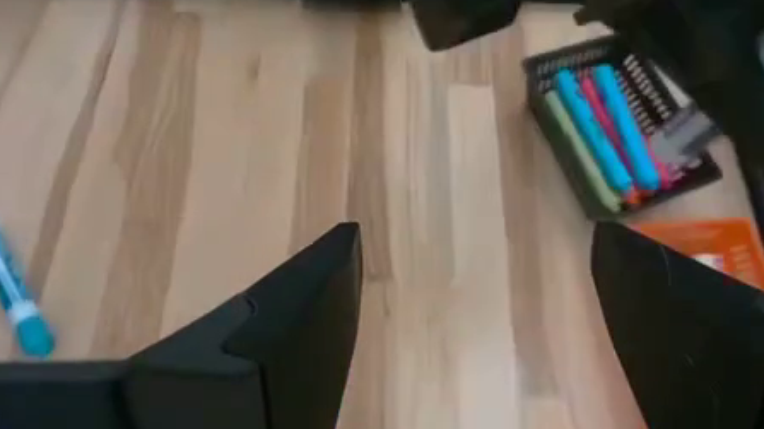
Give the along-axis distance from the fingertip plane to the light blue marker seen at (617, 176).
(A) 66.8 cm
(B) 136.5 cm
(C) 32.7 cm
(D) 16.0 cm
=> (C)
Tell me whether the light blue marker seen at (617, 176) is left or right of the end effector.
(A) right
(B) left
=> (A)
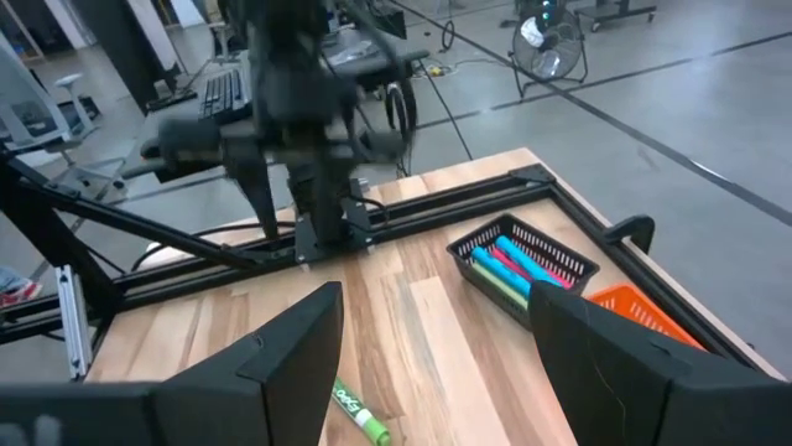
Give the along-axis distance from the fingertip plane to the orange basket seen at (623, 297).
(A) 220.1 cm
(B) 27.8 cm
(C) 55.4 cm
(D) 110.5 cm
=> (B)
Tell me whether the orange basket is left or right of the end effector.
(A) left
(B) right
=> (B)
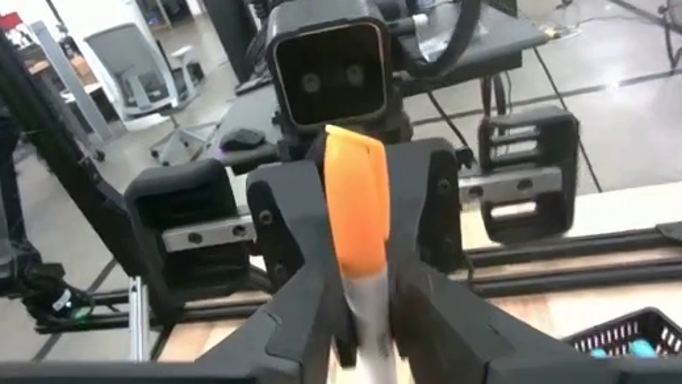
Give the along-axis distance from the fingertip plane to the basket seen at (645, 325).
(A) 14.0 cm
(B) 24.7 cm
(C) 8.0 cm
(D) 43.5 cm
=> (B)
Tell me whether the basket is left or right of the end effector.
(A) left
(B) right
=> (B)
